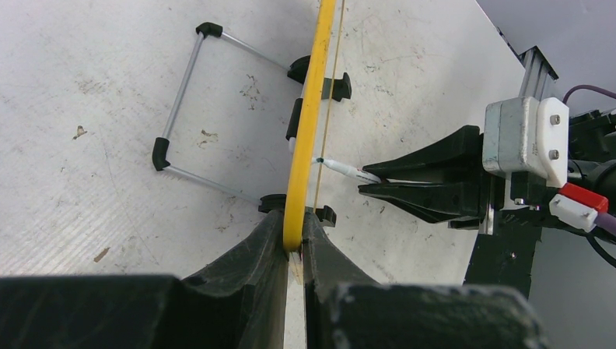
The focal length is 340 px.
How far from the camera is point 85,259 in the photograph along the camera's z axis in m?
0.233

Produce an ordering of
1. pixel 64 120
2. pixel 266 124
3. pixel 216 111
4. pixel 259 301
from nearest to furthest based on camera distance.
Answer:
pixel 259 301 → pixel 64 120 → pixel 216 111 → pixel 266 124

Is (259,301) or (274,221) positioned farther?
(274,221)

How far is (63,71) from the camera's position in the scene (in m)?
0.256

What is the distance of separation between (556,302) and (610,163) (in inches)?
16.14

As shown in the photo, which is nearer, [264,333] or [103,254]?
[264,333]

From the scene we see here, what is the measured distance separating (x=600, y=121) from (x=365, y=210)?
0.223 metres

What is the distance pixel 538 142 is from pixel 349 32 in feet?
1.020

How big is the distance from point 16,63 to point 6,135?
55mm

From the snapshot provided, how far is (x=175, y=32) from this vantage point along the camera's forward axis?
1.019ft

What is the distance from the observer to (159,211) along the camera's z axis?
0.266 metres

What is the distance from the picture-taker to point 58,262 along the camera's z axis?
0.225 meters

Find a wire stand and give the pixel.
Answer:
[177,104]

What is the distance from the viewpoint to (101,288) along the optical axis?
0.034 m

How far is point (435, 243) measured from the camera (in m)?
0.421

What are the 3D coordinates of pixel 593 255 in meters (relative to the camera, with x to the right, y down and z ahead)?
(0.542, 0.153, 0.633)

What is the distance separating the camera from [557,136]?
186mm

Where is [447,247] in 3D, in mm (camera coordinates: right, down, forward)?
(179, 93, 430)
